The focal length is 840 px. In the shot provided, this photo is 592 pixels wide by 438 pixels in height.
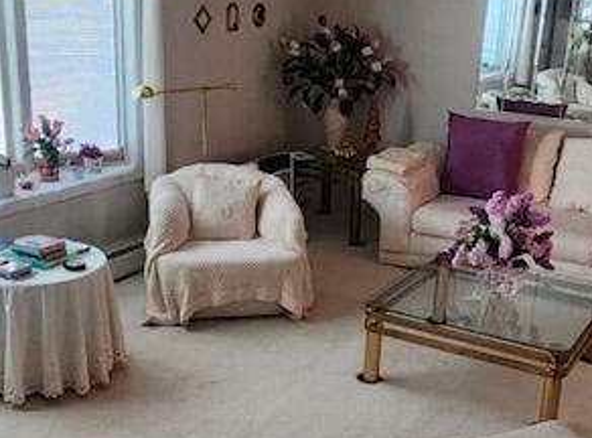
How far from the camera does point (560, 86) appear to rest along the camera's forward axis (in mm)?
5567

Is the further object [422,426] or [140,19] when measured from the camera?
[140,19]

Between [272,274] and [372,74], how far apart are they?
2255mm

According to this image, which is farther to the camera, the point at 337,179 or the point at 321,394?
the point at 337,179

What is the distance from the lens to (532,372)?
3.43 metres

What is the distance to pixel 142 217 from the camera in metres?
5.42

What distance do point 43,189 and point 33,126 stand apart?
35 centimetres

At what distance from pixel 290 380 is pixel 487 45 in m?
3.06

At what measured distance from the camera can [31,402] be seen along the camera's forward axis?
3.65 m

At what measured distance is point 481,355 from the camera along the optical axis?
355 cm

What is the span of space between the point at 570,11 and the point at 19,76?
135 inches

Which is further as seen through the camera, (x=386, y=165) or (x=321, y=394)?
(x=386, y=165)

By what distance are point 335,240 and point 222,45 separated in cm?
155

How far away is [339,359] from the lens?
413 centimetres

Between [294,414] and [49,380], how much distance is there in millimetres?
1066

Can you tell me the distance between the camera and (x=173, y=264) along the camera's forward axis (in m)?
4.39

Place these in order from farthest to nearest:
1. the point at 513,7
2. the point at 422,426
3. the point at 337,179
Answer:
1. the point at 337,179
2. the point at 513,7
3. the point at 422,426

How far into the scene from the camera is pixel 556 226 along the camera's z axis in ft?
16.2

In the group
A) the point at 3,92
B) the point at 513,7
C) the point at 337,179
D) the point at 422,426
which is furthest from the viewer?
the point at 337,179

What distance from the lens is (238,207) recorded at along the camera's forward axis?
474cm

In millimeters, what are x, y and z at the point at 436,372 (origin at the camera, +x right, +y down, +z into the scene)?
(693, 752, 4033)

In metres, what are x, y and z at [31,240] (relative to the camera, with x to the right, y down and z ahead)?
(-1.22, 0.10, 3.92)

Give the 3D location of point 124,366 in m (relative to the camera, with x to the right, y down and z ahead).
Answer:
(-0.81, 0.70, 4.00)
